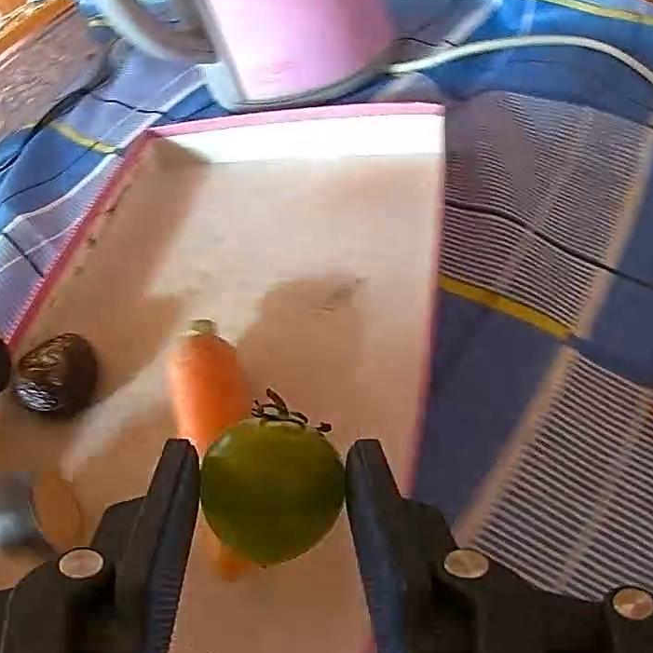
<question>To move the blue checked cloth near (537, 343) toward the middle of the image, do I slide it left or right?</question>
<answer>Left</answer>
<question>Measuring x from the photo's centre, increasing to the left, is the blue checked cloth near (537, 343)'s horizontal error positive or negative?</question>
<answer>Negative</answer>
